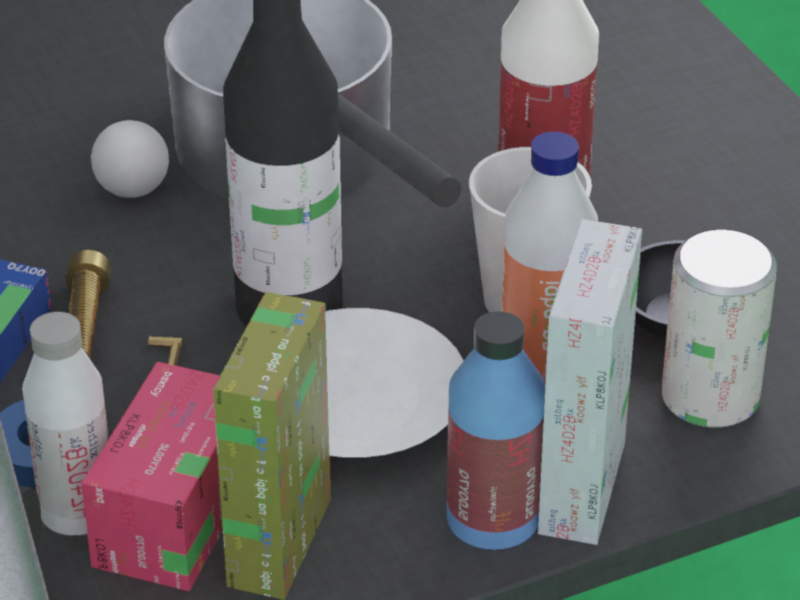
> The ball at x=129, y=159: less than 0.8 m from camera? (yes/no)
No
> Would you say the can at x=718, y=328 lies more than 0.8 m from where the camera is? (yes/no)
Yes
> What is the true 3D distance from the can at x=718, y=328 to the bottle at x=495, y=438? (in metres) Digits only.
0.18
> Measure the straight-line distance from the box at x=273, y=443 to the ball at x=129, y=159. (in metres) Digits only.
0.42
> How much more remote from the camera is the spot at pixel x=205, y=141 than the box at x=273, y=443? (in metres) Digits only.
0.38
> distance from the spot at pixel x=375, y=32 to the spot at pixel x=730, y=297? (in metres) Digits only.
0.43
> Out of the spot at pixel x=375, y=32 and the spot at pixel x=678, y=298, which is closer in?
spot at pixel x=678, y=298
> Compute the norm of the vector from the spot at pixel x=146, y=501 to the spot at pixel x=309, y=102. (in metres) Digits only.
0.29
